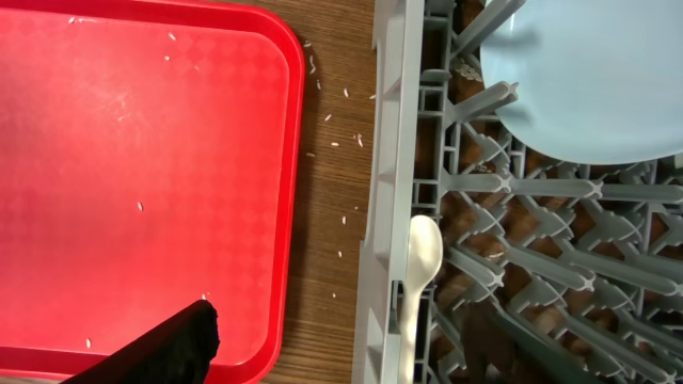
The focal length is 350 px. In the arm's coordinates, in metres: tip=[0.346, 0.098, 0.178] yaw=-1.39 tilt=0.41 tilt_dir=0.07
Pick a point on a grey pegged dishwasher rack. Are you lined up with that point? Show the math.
Grey pegged dishwasher rack: at (648, 276)
Where the gripper would land: (328, 228)
Offset right in the picture ≈ 0.190 m
Offset up in the picture ≈ -0.018 m
Picture right, in the arm's axes = (cos(yaw), sin(yaw)) = (cos(-1.39), sin(-1.39)) = (0.180, -0.984)
Picture up, in the arm's axes = (-sin(yaw), cos(yaw)) = (0.984, 0.180)
Move = offset right * picture right + offset up * picture up = 0.190 * (0.180, -0.984) + (-0.018) * (0.984, 0.180) = (0.016, -0.190) m
New position = tip + move = (0.346, 0.098) + (0.016, -0.190) = (0.362, -0.092) m
Length of the move = sqrt(0.016^2 + (-0.190)^2) = 0.191 m
Lined up (within 0.02 m)? 0.191 >= 0.02, so no
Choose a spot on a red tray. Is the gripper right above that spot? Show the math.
Red tray: at (153, 85)
Where the gripper would land: (328, 228)
Offset right in the picture ≈ -0.140 m
Offset up in the picture ≈ 0.114 m
Picture right, in the arm's axes = (cos(yaw), sin(yaw)) = (cos(-1.39), sin(-1.39)) = (0.180, -0.984)
Picture up, in the arm's axes = (-sin(yaw), cos(yaw)) = (0.984, 0.180)
Move = offset right * picture right + offset up * picture up = -0.140 * (0.180, -0.984) + 0.114 * (0.984, 0.180) = (0.087, 0.158) m
New position = tip + move = (0.346, 0.098) + (0.087, 0.158) = (0.433, 0.256) m
Length of the move = sqrt(0.087^2 + 0.158^2) = 0.180 m
Lined up (within 0.02 m)? 0.180 >= 0.02, so no
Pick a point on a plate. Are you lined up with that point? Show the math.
Plate: at (589, 52)
Where the gripper would land: (328, 228)
Offset right in the picture ≈ 0.146 m
Offset up in the picture ≈ 0.111 m
Picture right, in the arm's axes = (cos(yaw), sin(yaw)) = (cos(-1.39), sin(-1.39)) = (0.180, -0.984)
Picture up, in the arm's axes = (-sin(yaw), cos(yaw)) = (0.984, 0.180)
Move = offset right * picture right + offset up * picture up = 0.146 * (0.180, -0.984) + 0.111 * (0.984, 0.180) = (0.136, -0.124) m
New position = tip + move = (0.346, 0.098) + (0.136, -0.124) = (0.482, -0.026) m
Length of the move = sqrt(0.136^2 + (-0.124)^2) = 0.184 m
Lined up (within 0.02 m)? 0.184 >= 0.02, so no
